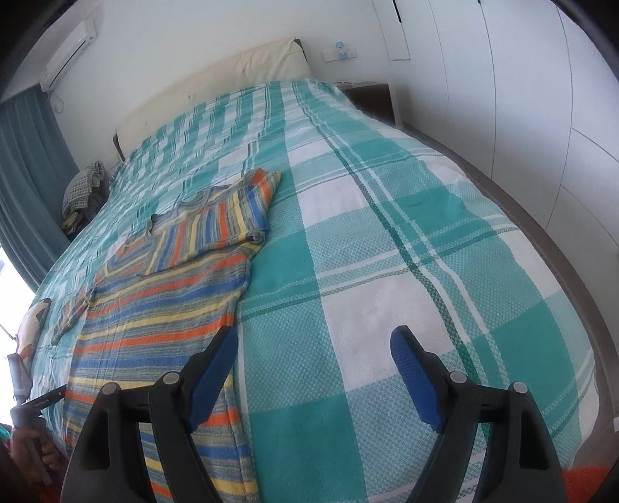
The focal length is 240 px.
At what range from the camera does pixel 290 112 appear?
87.4 centimetres

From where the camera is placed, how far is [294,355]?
0.165 m

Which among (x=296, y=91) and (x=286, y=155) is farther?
(x=296, y=91)

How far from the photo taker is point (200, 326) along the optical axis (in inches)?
8.02

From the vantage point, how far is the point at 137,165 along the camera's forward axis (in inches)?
48.94

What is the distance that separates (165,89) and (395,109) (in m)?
1.810

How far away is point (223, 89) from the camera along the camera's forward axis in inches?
47.76

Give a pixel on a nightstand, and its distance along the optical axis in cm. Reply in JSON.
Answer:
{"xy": [371, 97], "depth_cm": 123.6}

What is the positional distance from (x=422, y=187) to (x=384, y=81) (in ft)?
6.031

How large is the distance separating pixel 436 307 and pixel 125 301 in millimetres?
393

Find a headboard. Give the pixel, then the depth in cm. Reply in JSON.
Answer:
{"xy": [216, 85], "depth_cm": 118.6}

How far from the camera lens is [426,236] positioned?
20.0cm

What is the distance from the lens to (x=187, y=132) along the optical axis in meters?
1.149

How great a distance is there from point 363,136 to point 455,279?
1.061 ft

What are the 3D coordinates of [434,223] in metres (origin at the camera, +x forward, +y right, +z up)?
(0.207, 0.117, 0.041)

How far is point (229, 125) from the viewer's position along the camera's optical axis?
104.4 centimetres

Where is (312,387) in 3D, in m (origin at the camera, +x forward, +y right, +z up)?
(0.147, 0.000, -0.082)

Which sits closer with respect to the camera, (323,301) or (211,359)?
(211,359)

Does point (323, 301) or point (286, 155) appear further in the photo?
point (286, 155)
